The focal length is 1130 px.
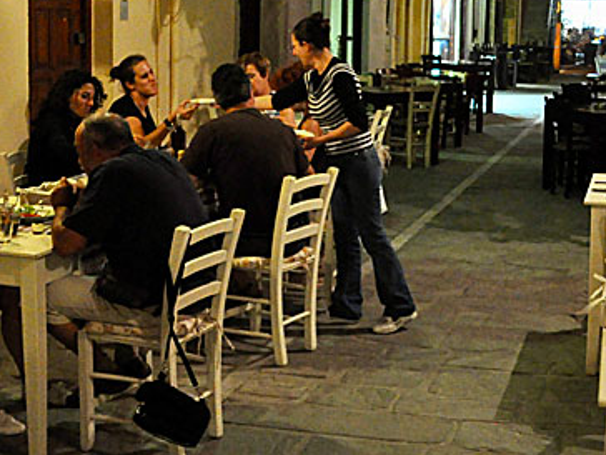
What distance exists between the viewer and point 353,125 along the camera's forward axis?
256 inches

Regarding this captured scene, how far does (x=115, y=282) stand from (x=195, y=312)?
0.52m

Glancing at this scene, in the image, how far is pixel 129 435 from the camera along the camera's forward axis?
4.98 meters

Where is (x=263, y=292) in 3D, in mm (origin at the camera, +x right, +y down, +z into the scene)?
(-223, 370, 6591)

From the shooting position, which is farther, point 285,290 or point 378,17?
point 378,17

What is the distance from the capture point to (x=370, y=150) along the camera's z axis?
660 cm

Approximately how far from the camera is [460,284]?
25.4 feet

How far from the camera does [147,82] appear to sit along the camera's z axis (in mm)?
7116

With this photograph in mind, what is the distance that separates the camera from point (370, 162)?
21.7 feet

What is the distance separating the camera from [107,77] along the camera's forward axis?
8.69m

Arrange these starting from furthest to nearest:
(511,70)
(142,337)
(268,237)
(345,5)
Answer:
(511,70), (345,5), (268,237), (142,337)

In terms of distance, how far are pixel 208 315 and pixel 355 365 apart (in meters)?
1.23

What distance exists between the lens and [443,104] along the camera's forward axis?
564 inches

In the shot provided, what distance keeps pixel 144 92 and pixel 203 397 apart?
272 cm

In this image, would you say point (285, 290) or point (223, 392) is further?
point (285, 290)

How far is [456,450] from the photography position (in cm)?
481

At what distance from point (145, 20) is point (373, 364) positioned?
14.1 ft

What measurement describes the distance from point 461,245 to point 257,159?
3448mm

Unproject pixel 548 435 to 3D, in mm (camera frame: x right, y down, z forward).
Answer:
(1071, 902, 4962)

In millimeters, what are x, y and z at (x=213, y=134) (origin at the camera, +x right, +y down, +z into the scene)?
(-471, -496, 5986)

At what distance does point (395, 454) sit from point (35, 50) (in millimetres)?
4395

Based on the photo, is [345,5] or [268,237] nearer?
[268,237]

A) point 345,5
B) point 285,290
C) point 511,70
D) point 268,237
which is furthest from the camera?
point 511,70
